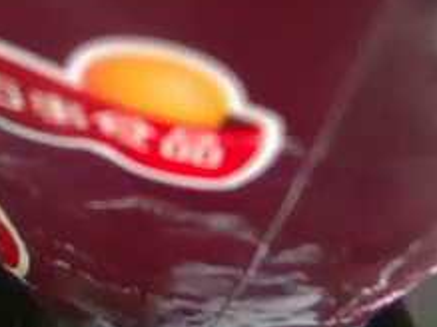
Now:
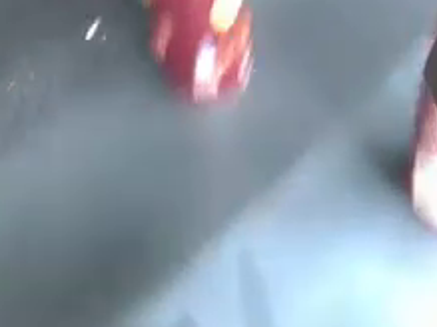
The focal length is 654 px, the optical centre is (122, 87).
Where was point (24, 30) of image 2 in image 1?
out of view
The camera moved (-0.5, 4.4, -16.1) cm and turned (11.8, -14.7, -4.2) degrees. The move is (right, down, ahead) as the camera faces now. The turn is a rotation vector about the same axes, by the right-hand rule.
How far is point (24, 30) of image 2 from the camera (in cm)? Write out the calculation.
Same point in image 1: out of view, so can't triangulate
Estimated depth ~ 42.6 cm
